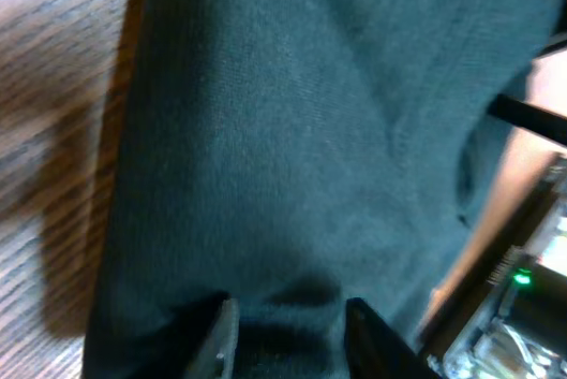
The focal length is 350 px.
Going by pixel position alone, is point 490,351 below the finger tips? yes
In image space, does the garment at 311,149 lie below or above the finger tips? above
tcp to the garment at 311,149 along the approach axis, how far ~54 mm
